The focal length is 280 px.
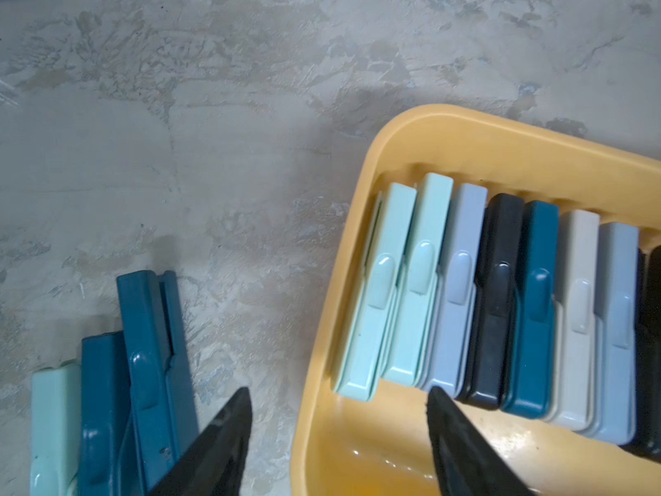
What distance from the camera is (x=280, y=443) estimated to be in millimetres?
208

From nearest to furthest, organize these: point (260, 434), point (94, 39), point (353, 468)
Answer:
1. point (353, 468)
2. point (260, 434)
3. point (94, 39)

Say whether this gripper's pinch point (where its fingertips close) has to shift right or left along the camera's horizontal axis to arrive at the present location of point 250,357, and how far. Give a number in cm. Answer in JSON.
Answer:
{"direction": "left", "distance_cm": 6.6}

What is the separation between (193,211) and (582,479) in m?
0.353

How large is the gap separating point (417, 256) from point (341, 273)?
0.200 ft

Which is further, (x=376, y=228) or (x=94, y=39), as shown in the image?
(x=94, y=39)

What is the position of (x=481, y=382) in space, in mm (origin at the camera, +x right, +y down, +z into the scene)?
(97, 81, 174)

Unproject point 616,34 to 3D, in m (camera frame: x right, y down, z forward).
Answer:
(0.277, -0.193, 0.248)

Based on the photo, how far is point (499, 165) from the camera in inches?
7.51

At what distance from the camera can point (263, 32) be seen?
260 millimetres

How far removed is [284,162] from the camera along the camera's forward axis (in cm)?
24.1

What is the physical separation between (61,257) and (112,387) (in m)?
0.119

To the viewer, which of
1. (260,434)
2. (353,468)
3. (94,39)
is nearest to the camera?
(353,468)

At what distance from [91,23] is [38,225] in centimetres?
18.2

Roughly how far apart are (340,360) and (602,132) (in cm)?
29.6

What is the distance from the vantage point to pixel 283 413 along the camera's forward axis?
0.211 metres

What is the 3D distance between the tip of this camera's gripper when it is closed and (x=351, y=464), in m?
0.126

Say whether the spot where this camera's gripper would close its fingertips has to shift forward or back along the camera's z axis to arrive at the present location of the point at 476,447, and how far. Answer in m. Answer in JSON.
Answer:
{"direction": "back", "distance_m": 0.030}

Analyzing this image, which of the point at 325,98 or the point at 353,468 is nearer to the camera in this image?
the point at 353,468

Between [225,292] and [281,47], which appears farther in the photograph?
[281,47]

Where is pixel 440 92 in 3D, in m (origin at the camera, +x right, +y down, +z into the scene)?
(0.101, -0.133, 0.245)

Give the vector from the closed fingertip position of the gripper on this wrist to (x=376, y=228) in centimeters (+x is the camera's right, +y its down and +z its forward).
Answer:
(2.7, -6.2, 9.6)

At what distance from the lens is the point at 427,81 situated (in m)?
0.247

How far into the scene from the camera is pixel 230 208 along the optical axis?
0.776 ft

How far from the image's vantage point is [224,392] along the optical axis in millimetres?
215

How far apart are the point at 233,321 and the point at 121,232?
116 millimetres

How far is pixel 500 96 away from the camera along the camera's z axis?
24.3cm
